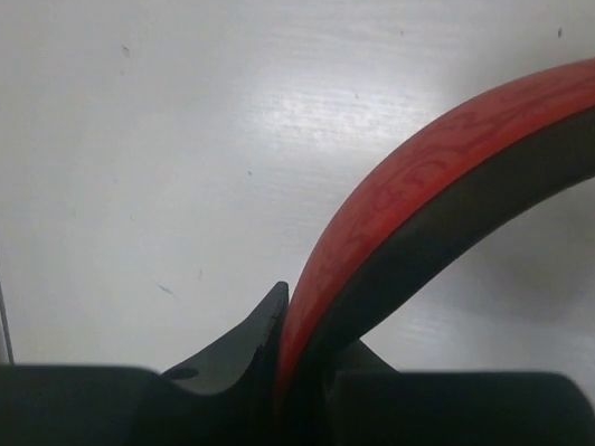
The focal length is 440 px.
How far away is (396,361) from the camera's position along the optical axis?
0.283 meters

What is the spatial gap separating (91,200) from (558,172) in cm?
34.0

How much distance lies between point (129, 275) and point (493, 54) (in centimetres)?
29.3

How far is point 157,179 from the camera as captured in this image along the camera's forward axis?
317 mm

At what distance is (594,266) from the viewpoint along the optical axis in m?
0.229

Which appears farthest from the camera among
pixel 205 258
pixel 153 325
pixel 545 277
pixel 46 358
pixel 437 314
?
pixel 46 358

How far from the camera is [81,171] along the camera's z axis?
34.0cm

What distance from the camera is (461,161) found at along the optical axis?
68 mm

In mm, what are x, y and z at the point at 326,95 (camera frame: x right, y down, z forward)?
(17, -75, 261)

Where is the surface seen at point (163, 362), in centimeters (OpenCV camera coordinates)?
(-10.8, 11.3, 35.5)

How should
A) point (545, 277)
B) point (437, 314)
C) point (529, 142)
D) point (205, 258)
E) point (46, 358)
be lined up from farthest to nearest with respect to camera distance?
point (46, 358), point (205, 258), point (437, 314), point (545, 277), point (529, 142)

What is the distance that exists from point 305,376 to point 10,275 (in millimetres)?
406

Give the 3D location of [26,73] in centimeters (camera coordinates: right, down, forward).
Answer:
(-20.2, -11.1, 33.8)

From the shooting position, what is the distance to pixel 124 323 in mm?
361

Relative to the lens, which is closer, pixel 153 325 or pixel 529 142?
pixel 529 142

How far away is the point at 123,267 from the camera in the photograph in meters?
0.348

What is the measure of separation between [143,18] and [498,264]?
10.63 inches

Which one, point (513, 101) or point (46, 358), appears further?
point (46, 358)

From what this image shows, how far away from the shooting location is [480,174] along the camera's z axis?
6.7 cm

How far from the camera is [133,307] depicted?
0.354 meters

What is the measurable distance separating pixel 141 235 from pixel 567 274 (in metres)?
0.285

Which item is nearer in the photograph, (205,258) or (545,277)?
(545,277)

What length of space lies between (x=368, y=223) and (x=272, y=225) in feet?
0.713
